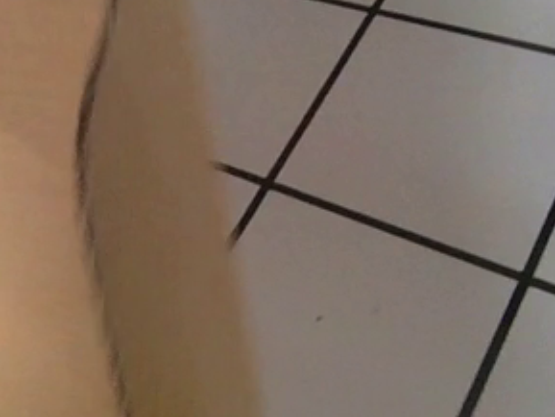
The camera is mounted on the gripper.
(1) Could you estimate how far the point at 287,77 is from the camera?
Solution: About 0.337 m from the camera.
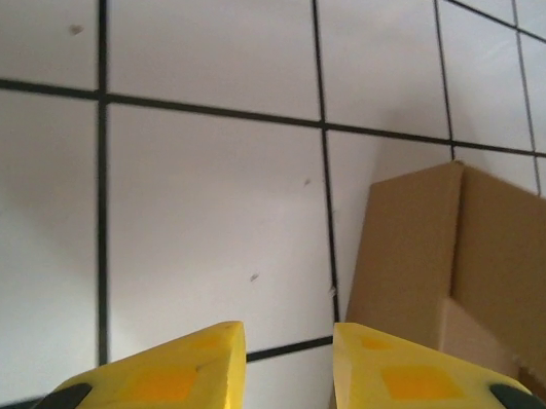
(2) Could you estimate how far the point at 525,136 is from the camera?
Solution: About 0.295 m from the camera.
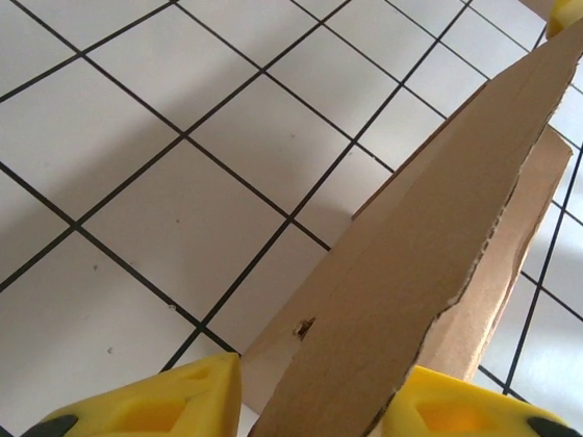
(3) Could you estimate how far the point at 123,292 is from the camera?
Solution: About 0.246 m from the camera.
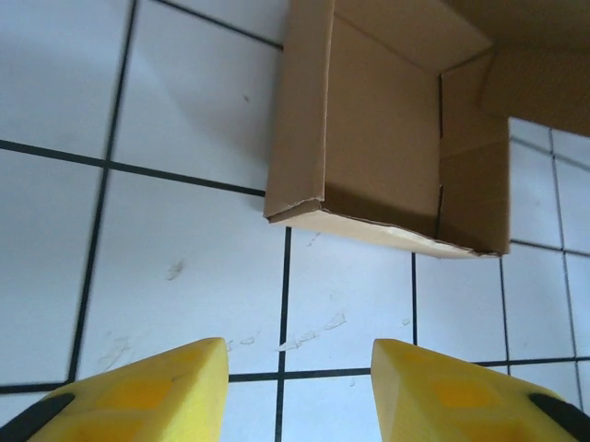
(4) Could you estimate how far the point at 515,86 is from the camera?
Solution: About 0.245 m from the camera.
